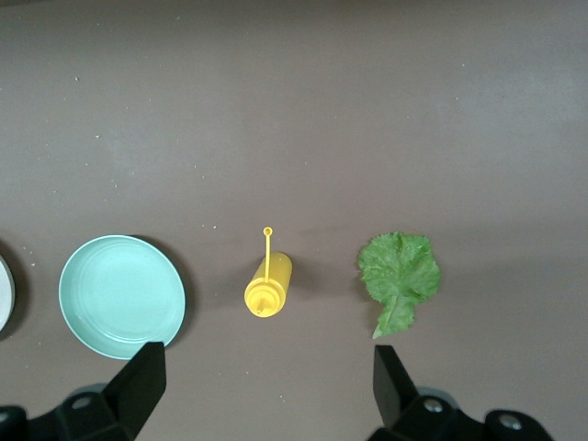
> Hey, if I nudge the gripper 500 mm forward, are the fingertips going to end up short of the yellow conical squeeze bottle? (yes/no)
No.
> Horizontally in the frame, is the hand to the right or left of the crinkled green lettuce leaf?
left
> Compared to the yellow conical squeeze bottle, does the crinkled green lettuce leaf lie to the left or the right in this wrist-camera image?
right
